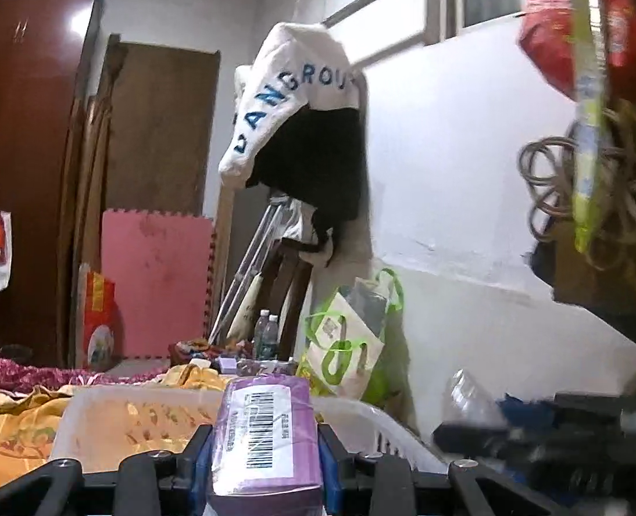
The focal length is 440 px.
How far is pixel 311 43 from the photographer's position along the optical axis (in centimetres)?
134.4

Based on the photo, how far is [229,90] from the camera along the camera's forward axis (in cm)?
285.0

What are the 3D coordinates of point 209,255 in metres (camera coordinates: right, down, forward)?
(-0.718, -0.026, 2.833)

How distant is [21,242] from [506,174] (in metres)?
2.21

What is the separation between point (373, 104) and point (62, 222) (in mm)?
1718

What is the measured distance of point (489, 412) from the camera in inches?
8.02

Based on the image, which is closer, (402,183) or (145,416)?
(145,416)

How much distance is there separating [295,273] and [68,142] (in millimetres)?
1455

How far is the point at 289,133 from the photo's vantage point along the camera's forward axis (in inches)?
51.42

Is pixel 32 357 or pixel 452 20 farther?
pixel 32 357

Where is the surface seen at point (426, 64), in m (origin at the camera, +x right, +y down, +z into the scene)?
(0.338, -0.596, 1.200)

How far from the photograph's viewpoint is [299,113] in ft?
4.34

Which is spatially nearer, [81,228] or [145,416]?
[145,416]

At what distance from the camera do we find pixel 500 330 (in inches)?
35.27

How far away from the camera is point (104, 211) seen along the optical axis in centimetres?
251.2

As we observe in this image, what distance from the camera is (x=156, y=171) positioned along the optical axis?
2700 millimetres

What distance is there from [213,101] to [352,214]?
6.103 ft

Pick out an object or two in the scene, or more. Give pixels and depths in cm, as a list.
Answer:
- white wall (467, 186): 104.2 cm
- purple box (263, 441): 12.4 cm
